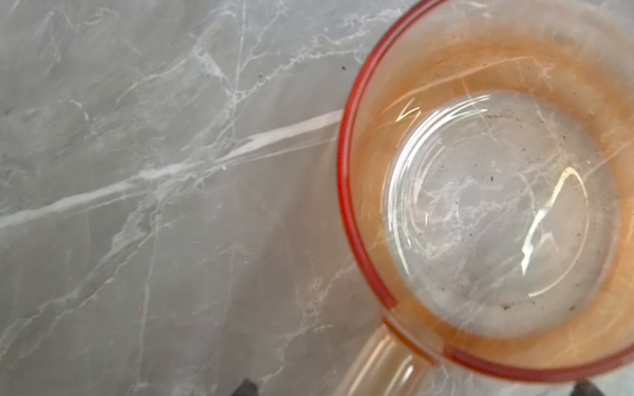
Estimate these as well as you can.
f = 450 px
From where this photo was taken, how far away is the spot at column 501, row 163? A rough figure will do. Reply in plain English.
Close to 16 centimetres.
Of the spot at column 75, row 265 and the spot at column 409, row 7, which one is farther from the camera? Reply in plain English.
The spot at column 75, row 265 sits farther back.
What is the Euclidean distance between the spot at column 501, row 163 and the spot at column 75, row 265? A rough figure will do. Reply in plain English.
It comes to 17 centimetres.
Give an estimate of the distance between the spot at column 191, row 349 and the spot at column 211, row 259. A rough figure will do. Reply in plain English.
The distance is about 3 centimetres.
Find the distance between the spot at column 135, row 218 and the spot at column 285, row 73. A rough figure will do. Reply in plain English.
approx 8 centimetres
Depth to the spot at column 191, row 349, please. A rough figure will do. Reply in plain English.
Approximately 19 centimetres.
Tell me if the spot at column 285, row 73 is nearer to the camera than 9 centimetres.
no
